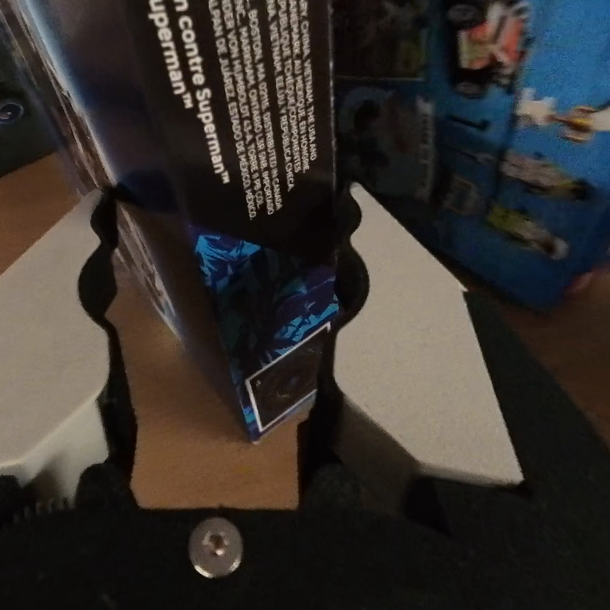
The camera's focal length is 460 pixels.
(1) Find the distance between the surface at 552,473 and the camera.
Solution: 7 cm.
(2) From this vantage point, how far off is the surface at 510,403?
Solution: 8 cm.
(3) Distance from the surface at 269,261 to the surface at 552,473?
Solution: 7 cm.
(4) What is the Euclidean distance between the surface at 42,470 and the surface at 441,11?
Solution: 19 cm.
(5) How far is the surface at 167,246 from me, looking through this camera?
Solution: 11 cm.
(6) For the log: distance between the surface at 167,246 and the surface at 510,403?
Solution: 8 cm.
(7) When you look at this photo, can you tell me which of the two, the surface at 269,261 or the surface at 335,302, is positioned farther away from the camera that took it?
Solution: The surface at 335,302.
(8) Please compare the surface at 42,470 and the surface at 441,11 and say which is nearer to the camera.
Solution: The surface at 42,470.
